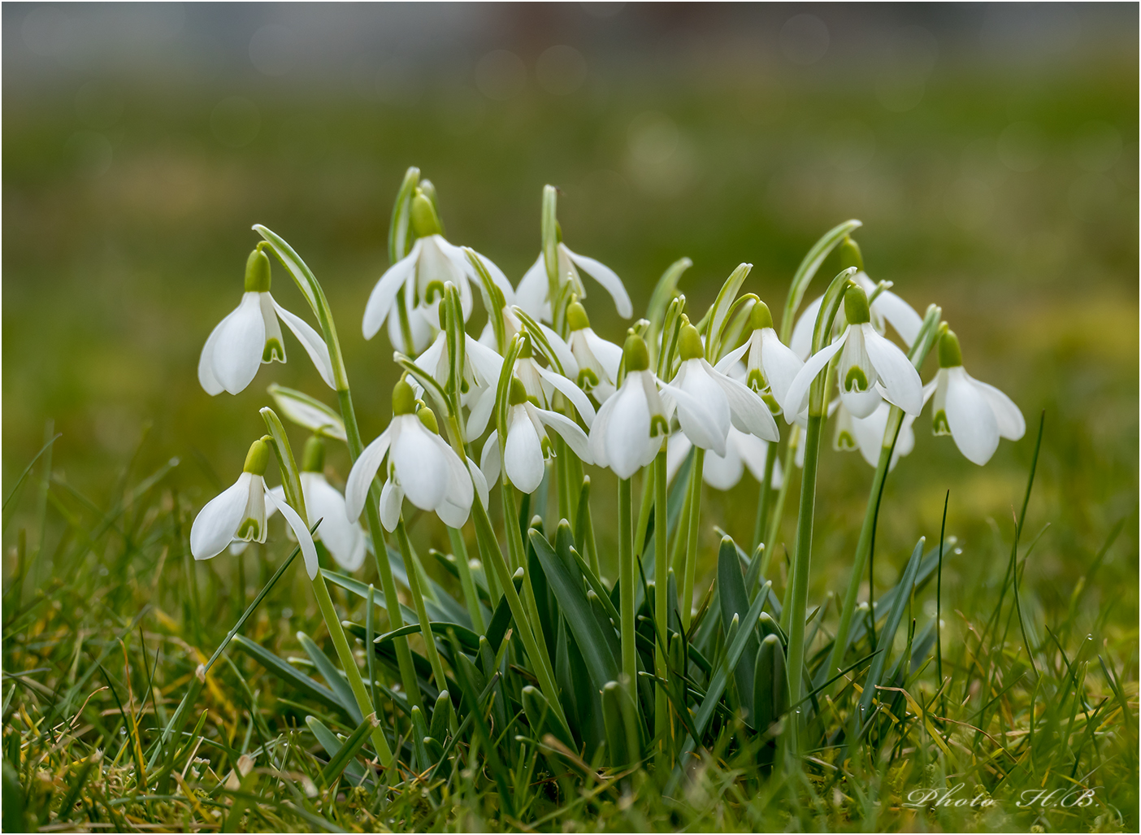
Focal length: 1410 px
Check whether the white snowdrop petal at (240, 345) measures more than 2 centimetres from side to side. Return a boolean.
False

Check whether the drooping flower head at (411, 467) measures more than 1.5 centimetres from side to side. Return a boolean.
True

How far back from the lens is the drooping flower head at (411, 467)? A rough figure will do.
About 28 centimetres

